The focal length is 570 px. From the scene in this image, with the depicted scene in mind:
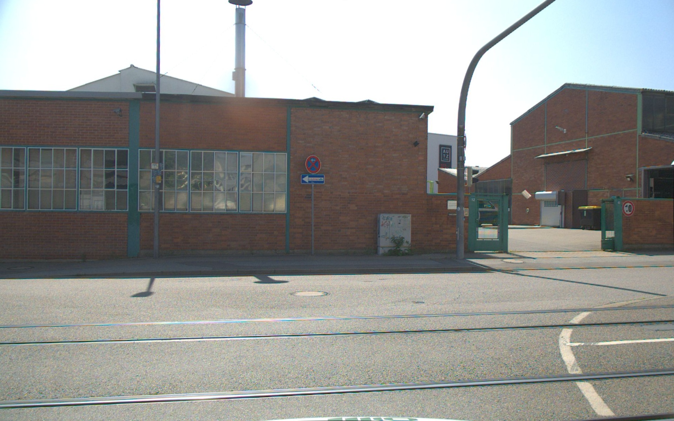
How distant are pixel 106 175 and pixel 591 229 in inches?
1018

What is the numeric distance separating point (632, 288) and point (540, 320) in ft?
17.3

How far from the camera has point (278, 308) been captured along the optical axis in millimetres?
9162

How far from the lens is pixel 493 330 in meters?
7.30

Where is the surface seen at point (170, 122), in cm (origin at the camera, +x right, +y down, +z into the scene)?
(-571, -269, 1881)

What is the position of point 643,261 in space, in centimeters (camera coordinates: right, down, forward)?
(1022, 176, 1923)

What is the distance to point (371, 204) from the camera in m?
20.0

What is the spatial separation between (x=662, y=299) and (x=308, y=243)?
471 inches

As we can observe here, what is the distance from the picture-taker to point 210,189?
19002 mm

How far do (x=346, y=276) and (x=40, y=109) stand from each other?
456 inches

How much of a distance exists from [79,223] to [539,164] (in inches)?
1200

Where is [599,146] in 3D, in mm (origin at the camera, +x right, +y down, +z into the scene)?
(15219, -3441, 33606)

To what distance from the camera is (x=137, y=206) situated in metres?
18.6

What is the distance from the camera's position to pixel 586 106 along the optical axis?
34665 mm

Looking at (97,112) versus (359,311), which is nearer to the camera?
(359,311)

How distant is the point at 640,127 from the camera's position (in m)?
30.6

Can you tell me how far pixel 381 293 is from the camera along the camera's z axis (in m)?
11.0

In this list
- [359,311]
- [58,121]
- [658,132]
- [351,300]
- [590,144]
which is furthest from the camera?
[590,144]

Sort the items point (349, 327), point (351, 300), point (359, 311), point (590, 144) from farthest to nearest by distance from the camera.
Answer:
1. point (590, 144)
2. point (351, 300)
3. point (359, 311)
4. point (349, 327)

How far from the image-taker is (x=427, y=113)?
66.9ft

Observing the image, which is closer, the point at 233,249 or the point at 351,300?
the point at 351,300

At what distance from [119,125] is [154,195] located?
97.1 inches
